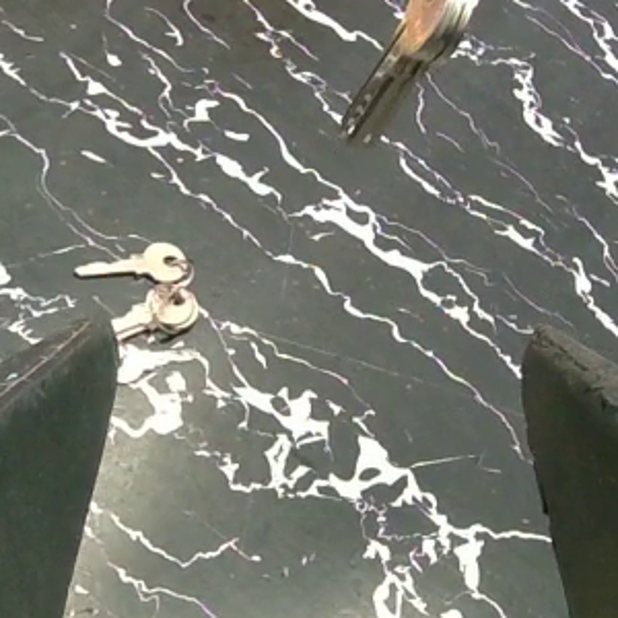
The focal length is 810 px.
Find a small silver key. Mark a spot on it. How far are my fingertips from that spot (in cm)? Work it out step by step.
Where the fingertips would meet: at (312, 347), depth: about 14.9 cm
Small silver key: at (161, 260), depth: about 32.8 cm
Ahead = object depth - fingertip depth = 32.8 - 14.9 = 17.9 cm
Right of the fingertips: about -6.3 cm
Down from the fingertips: about -1.2 cm
Distance = sqrt(ahead^2 + right^2 + down^2) = sqrt(17.9^2 + (-6.3)^2 + (-1.2)^2) = 19.0 cm
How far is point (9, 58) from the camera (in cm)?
35.8
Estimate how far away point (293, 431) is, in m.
0.31
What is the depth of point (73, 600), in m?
0.25
